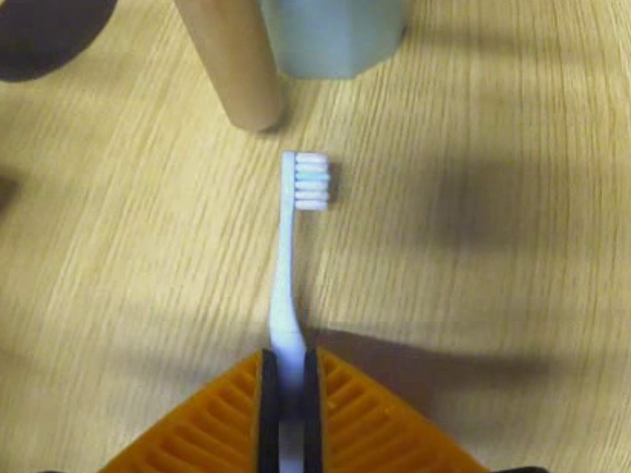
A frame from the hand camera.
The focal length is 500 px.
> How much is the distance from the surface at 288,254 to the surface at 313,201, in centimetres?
2.5 centimeters
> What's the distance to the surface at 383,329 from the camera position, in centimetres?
17.9 centimeters
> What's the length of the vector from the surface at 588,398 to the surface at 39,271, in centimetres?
23.8 centimeters
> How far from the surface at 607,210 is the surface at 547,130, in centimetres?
4.8 centimeters
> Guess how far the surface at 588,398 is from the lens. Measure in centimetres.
16.7 centimeters
